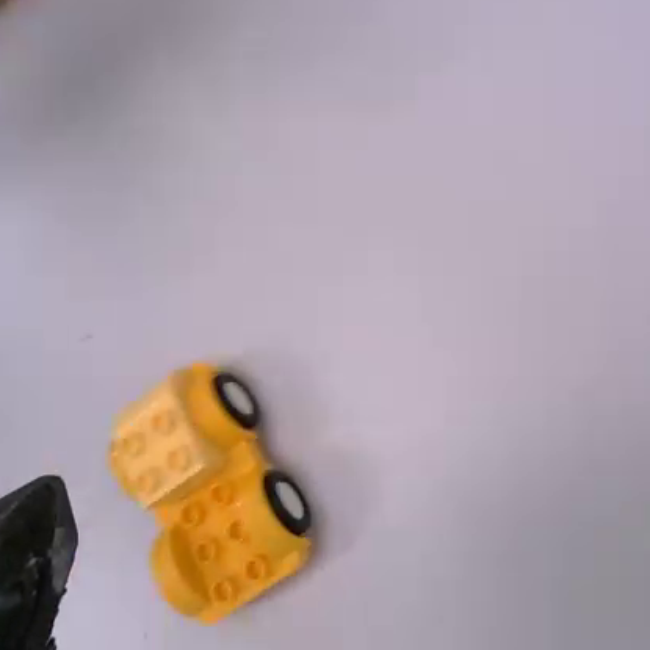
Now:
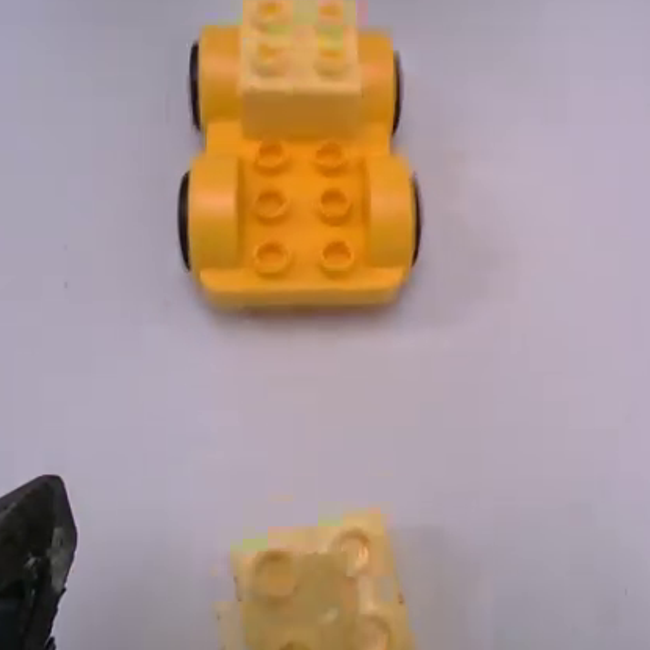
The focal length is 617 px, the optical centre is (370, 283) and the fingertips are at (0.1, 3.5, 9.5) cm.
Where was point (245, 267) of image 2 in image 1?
[213, 602]
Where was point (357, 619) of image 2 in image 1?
out of view
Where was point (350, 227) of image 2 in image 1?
[252, 543]
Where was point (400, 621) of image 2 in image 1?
out of view
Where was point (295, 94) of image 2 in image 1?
[173, 487]
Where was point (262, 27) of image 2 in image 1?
[130, 457]
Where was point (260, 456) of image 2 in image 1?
out of view
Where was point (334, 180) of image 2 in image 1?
[231, 509]
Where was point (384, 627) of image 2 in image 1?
out of view
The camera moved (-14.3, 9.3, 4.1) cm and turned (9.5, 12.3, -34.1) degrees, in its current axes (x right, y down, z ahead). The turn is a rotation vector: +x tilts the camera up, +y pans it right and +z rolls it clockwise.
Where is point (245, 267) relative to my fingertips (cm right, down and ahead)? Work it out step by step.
Match in image 1: (213, 602)
Lens distortion: small
Without the rotation = (213, 602) rotated by (-9.5, -12.3, 34.1) degrees = (-183, 563)
Shift in x = -183 - 245 = -428 px
Pixels from centre = -183 - 370 = -553 px
Depth = (focal length * move right - pixels from centre * move ahead) / shift = (617 * (-14.3) - (-553) * 4.1) / (-428) = (-8823.1 - (-2267.3)) / (-428) = -6555.8 / (-428) = 15.3 cm
Right of the camera = (x - centre x) * depth / focal length = (245 - 370) * 15.3 / 617 = -3.1 cm
Down from the camera = (y - centre y) * depth / focal length = (267 - 283) * 15.3 / 617 = -0.4 cm
From the fingertips = (right, down, depth) - fingertips = (-3.1, -0.4, 15.3) - (0.1, 3.5, 9.5) = (-3.2, -3.9, 5.8) cm
Would the fingertips close on that exact spot? no
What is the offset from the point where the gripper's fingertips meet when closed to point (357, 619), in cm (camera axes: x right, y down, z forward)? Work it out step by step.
Match in image 1: out of view, so can't triangulate
Depth by eye ~ 12.0 cm
Right of the camera = (x - centre x) * depth / focal length = (357 - 370) * 12.0 / 617 = -0.3 cm
Down from the camera = (y - centre y) * depth / focal length = (619 - 283) * 12.0 / 617 = 6.5 cm
From the fingertips = (right, down, depth) - fingertips = (-0.3, 6.5, 12.0) - (0.1, 3.5, 9.5) = (-0.4, 3.0, 2.5) cm
Would the fingertips close on that exact spot? no
